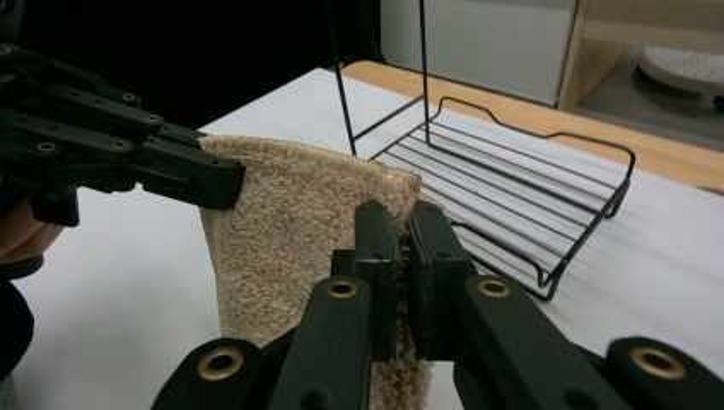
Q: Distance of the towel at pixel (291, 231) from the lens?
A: 15.2 cm
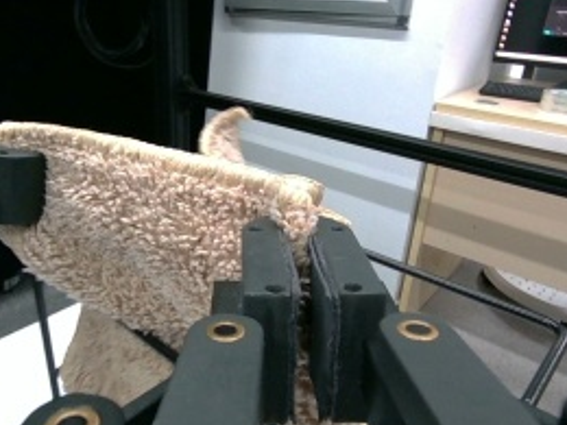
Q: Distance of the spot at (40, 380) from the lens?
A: 46.3 cm
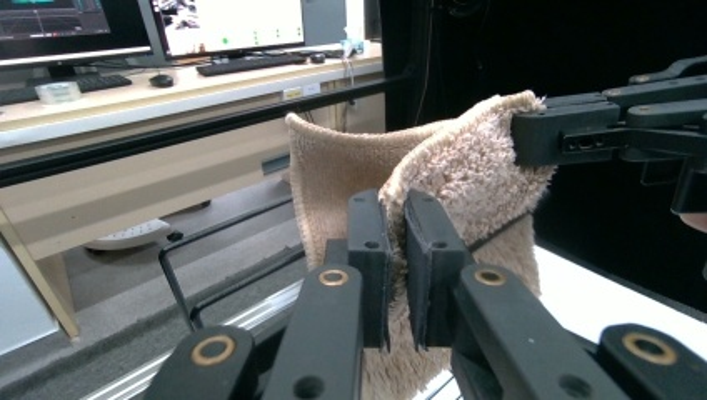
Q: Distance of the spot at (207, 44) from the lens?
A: 142.1 cm
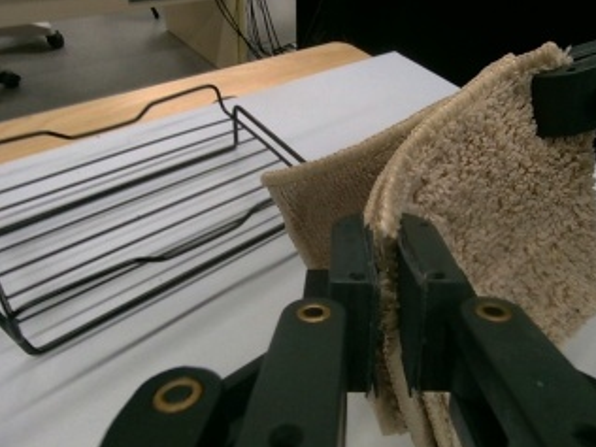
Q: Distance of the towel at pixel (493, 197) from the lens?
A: 12.8 cm
